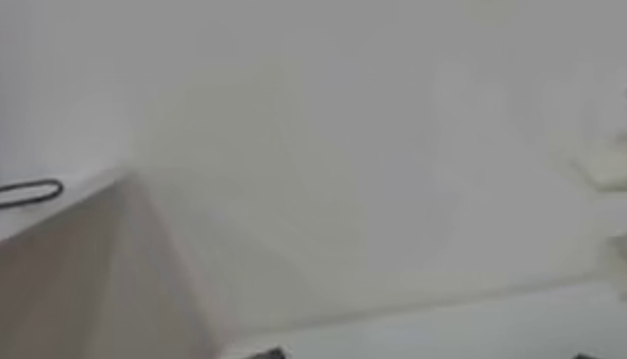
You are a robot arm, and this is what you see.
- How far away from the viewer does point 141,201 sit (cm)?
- 77.7 cm
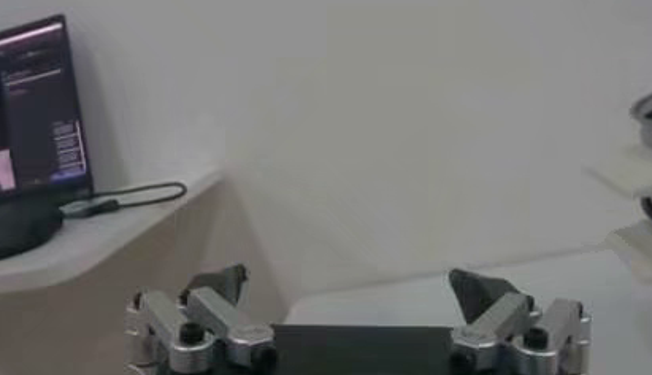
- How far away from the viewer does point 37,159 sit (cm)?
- 75.3 cm
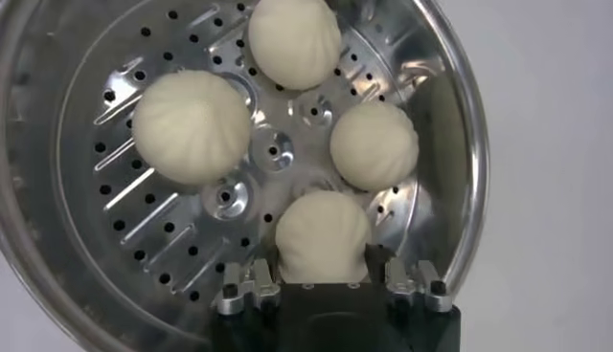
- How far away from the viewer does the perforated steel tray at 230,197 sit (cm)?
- 23.6 cm
